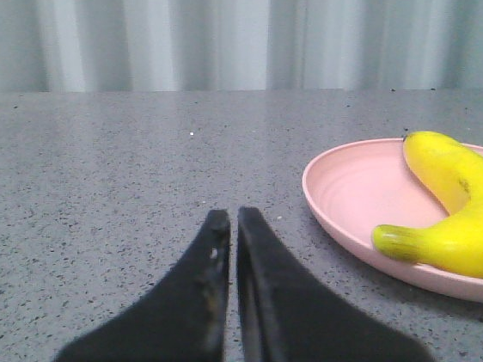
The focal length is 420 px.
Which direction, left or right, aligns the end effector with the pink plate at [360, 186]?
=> right
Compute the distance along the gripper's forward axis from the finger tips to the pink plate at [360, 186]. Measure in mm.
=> 220 millimetres
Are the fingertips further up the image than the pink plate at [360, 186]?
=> no
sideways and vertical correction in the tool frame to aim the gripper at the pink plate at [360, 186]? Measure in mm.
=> 111 millimetres right, 90 millimetres down
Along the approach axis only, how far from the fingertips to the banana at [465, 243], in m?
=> 0.086 metres
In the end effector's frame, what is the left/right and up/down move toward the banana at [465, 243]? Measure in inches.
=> 4.7 inches right, 2.1 inches down
